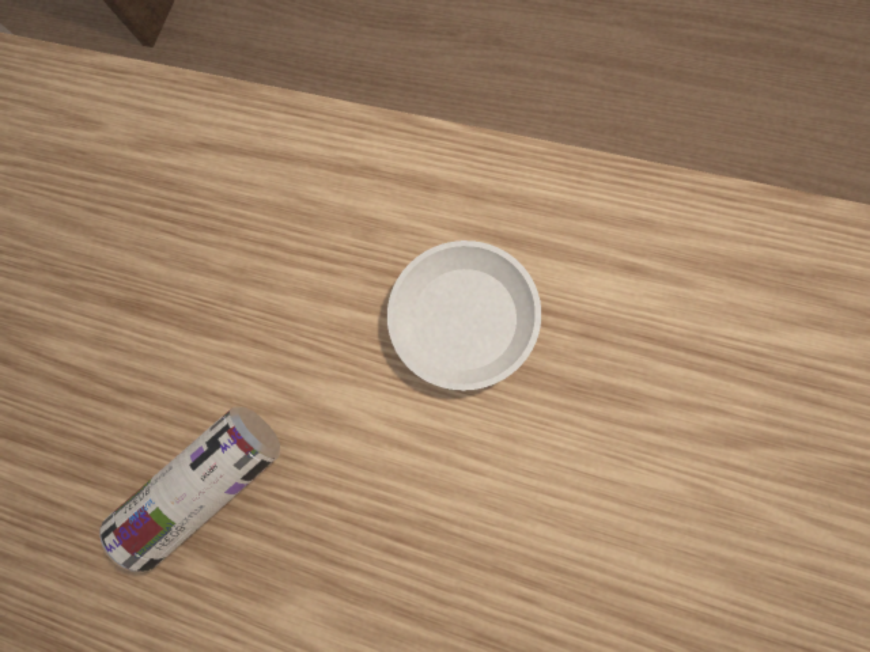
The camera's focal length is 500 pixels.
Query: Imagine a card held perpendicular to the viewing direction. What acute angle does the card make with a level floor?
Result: 14 deg.
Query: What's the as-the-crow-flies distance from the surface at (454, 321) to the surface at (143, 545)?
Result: 287 millimetres.
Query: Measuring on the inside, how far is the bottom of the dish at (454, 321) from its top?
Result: 19 millimetres.
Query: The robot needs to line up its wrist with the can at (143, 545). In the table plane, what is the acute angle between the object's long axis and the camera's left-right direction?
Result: 42 deg.
